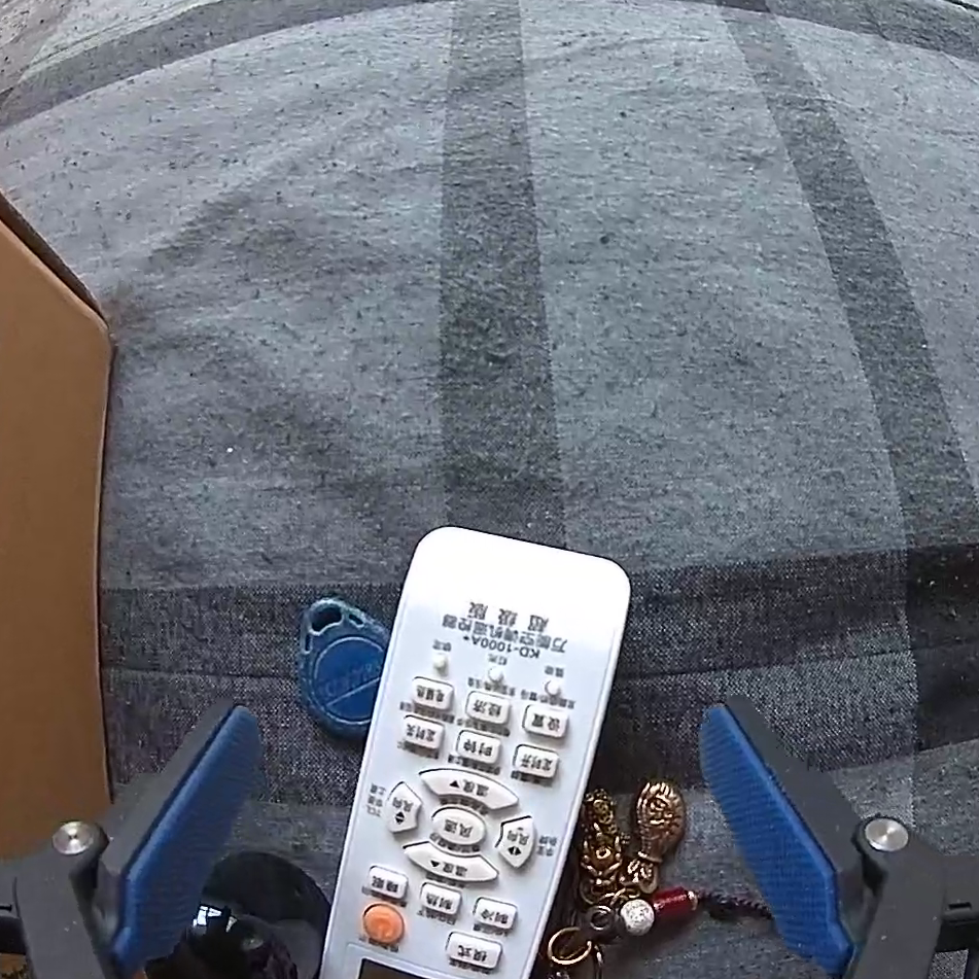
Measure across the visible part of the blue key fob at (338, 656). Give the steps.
Physical size ≈ 3.1 cm
Edges: (322, 729), (350, 603)
Size in pixels = sqrt((350 - 322)^2 + (729 - 603)^2) = 129 px
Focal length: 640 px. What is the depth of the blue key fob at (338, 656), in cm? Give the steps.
Depth = focal length * physical size / size in pixels = 640 * 3.1 / 129 = 15.4 cm
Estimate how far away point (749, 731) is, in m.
0.094
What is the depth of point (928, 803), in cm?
12.4
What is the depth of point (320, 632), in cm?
14.4
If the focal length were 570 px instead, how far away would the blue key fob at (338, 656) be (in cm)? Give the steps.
Depth = focal length * physical size / size in pixels = 570 * 3.1 / 129 = 13.7 cm
